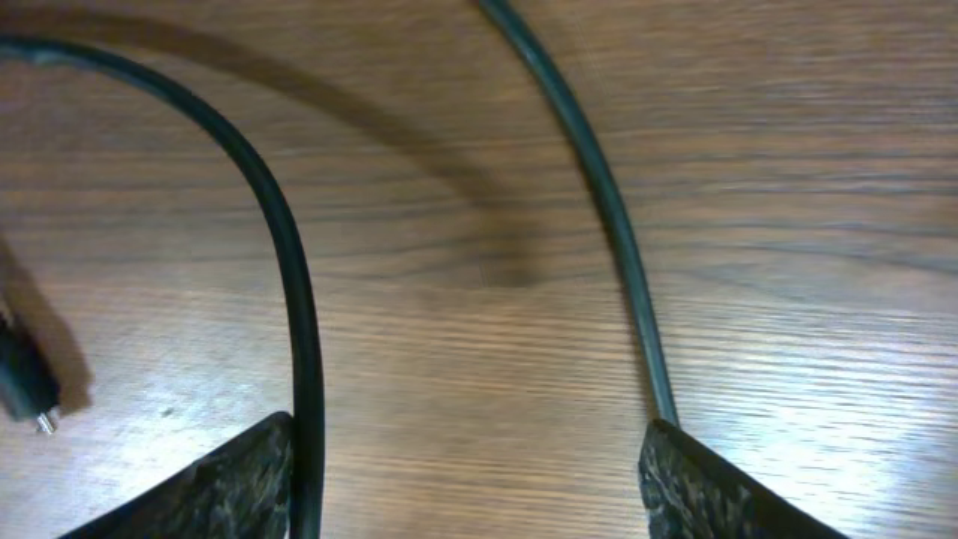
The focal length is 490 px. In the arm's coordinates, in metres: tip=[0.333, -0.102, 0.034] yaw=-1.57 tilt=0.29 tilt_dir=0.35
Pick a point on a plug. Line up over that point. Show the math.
Plug: pixel (27, 382)
Going straight down, the gripper lands at: (493, 360)
Error right in the picture: about -0.148 m
Error up in the picture: about -0.014 m
Picture right, in the arm's axes = (cos(yaw), sin(yaw)) = (cos(-1.57), sin(-1.57)) = (0.001, -1.000)
Picture up, in the arm's axes = (-sin(yaw), cos(yaw)) = (1.000, 0.001)
Move = error right * picture right + error up * picture up = -0.148 * (0.001, -1.000) + (-0.014) * (1.000, 0.001) = (-0.014, 0.148) m
Goal = tip + move = (0.333, -0.102) + (-0.014, 0.148) = (0.319, 0.046) m
Length of the move = sqrt((-0.014)^2 + 0.148^2) = 0.149 m
Lined up already (within 0.02 m)? 0.149 >= 0.02, so no
